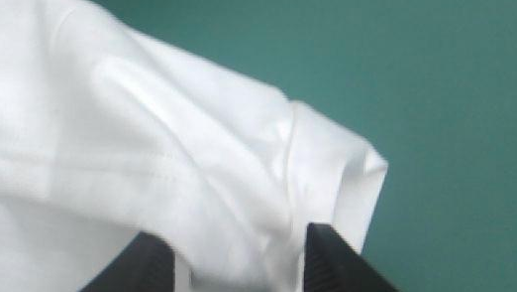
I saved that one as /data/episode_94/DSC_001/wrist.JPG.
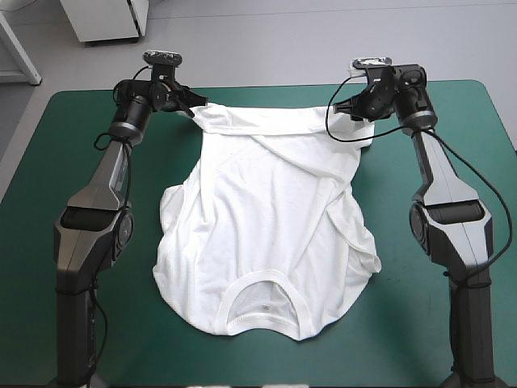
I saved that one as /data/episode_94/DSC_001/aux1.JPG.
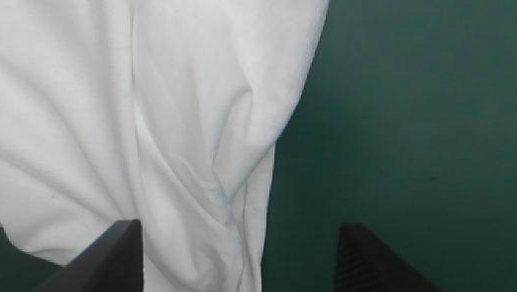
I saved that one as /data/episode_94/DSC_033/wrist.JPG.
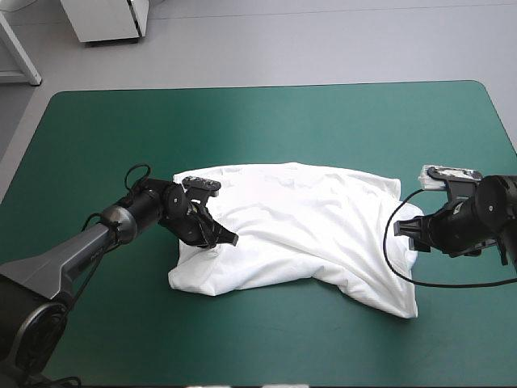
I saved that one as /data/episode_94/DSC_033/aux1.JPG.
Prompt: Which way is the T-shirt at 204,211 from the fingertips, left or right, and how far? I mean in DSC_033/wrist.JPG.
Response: left 1.4 cm

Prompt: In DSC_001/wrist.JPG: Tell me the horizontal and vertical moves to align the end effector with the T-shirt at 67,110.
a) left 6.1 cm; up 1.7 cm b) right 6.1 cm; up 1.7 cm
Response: a)

